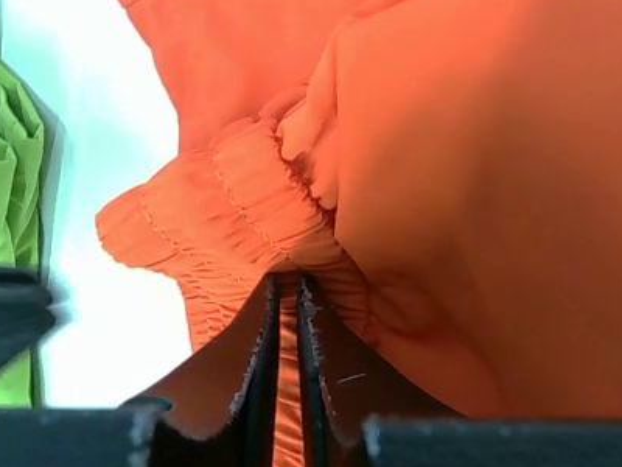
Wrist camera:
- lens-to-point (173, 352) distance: 20.8 centimeters
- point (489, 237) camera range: 13.3 centimeters
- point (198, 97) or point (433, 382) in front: point (433, 382)
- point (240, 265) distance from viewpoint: 15.2 centimeters
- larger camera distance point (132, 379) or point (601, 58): point (132, 379)
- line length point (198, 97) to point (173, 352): 8.8 centimeters
